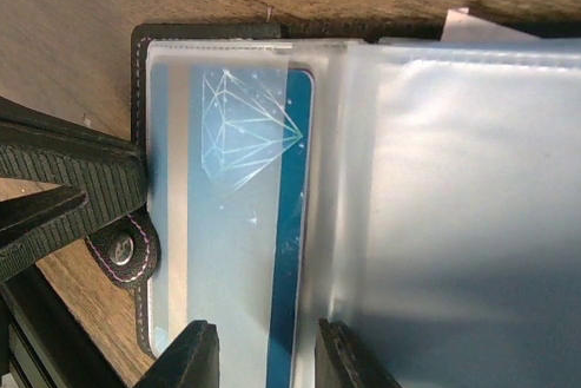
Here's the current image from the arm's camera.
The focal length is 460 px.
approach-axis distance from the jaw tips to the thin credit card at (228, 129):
27 mm
